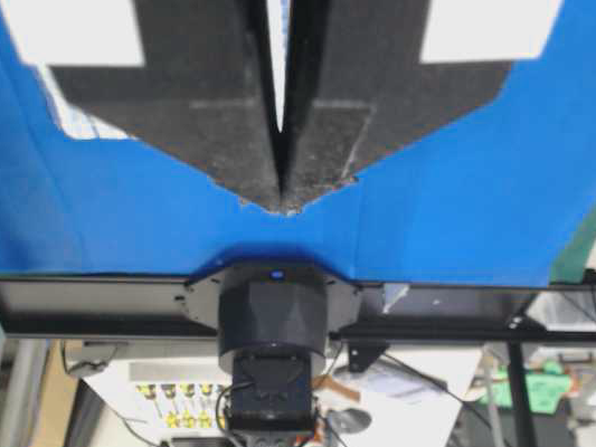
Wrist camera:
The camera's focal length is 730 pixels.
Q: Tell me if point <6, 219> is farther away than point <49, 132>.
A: yes
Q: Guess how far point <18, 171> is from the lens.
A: Estimated at 64.9 cm.
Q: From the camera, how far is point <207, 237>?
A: Depth: 74.1 cm.
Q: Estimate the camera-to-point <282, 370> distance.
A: About 71.0 cm from the camera.
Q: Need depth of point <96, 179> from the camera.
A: Estimated at 65.8 cm.
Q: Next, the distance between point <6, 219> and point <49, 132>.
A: approx 15.8 cm
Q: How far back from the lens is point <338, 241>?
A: Point <338, 241> sits about 74.7 cm away.
